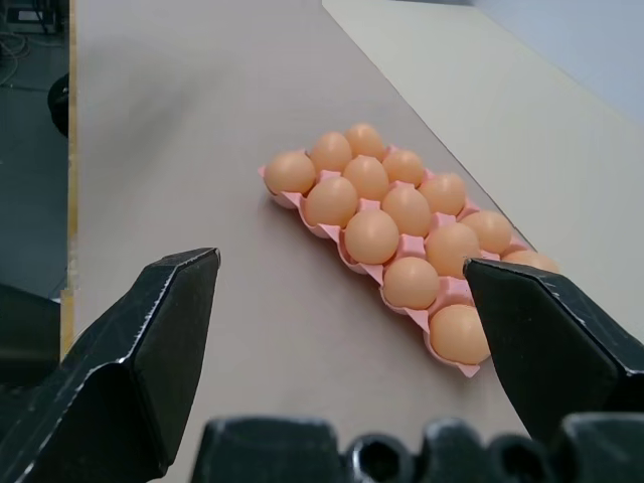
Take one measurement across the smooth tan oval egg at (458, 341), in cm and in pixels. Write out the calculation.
True span ~ 3.7 cm
Opposite edges: (447, 307), (466, 364)
Span in pixels = sqrt((466 - 447)**2 + (364 - 307)**2) = 60 px
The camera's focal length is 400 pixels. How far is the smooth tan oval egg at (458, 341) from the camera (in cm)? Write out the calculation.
Depth = focal length * true span / span in pixels = 400 * 3.7 / 60 = 24.7 cm
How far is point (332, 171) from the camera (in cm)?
34.4
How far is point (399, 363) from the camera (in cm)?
26.4
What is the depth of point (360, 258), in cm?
27.7
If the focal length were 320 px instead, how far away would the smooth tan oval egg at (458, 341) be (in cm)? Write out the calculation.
Depth = focal length * true span / span in pixels = 320 * 3.7 / 60 = 19.7 cm
